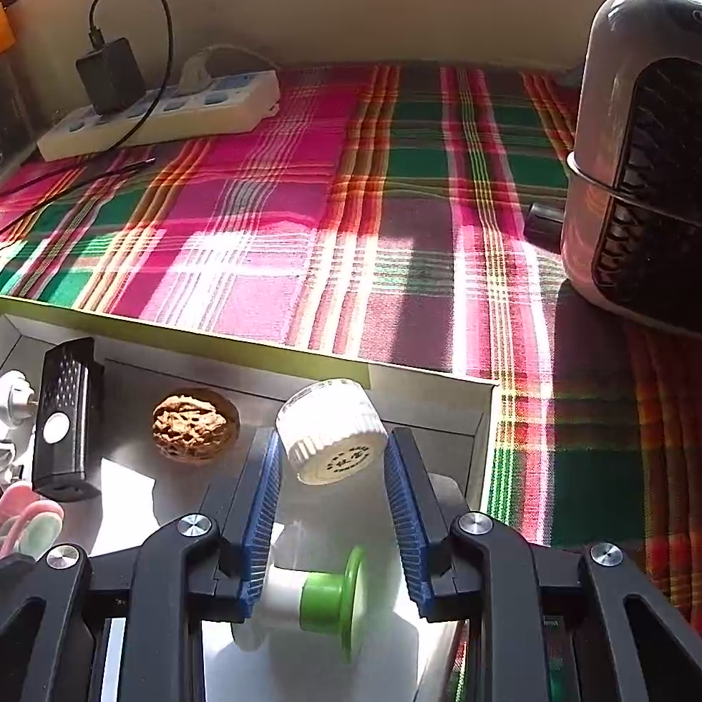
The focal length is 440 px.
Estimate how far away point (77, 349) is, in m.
0.163
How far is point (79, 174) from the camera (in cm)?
33.1
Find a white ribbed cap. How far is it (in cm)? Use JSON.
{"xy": [332, 434], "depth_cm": 10.9}
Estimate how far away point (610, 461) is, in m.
0.127
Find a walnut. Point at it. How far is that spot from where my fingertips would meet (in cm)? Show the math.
Where the fingertips would meet: pixel (332, 451), depth: about 12.9 cm
Walnut: pixel (192, 425), depth: about 13.4 cm
Forward = object depth - fingertip depth = 13.4 - 12.9 = 0.5 cm
Right of the fingertips: about -4.5 cm
Down from the fingertips: about -0.6 cm
Straight-line distance = sqrt(forward^2 + right^2 + down^2) = sqrt(0.5^2 + (-4.5)^2 + (-0.6)^2) = 4.6 cm
